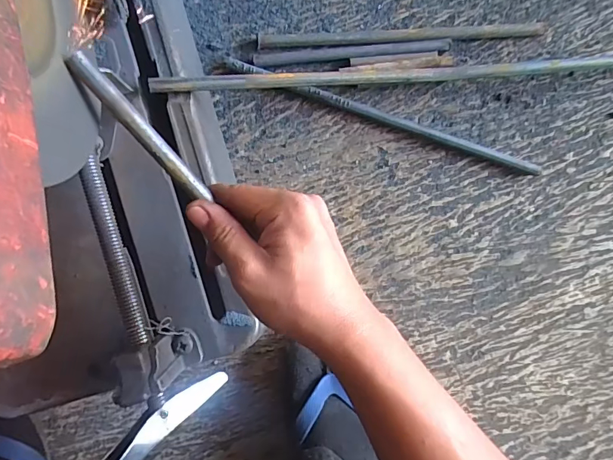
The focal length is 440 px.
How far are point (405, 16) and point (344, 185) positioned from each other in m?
0.18

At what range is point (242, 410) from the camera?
0.46m

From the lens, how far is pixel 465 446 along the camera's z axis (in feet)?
0.76

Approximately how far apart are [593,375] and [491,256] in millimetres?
167

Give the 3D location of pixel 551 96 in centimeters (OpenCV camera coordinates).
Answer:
(25.4, -13.8, 45.9)

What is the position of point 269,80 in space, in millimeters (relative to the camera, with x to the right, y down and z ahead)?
(-33, -134, 396)

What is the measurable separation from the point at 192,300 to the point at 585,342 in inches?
15.91

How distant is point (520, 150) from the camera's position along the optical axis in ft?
1.51

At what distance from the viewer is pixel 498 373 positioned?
466 mm

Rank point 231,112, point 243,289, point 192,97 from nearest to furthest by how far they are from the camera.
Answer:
point 243,289, point 192,97, point 231,112

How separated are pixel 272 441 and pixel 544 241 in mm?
354

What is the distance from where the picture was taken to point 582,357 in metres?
0.47

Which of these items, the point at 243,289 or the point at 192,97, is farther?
the point at 192,97

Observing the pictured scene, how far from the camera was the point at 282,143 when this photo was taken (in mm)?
458

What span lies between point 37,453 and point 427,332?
0.40 metres

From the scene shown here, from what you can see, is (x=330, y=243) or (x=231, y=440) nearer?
(x=330, y=243)

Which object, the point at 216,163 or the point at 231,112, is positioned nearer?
the point at 216,163

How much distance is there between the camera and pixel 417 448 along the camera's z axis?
0.756ft

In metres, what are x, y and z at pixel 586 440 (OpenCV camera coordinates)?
(0.295, 0.222, 0.467)

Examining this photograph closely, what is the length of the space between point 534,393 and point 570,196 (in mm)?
210

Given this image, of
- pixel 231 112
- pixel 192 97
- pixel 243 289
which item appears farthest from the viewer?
pixel 231 112

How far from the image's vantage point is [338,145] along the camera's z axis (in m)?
0.46

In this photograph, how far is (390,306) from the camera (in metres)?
0.46
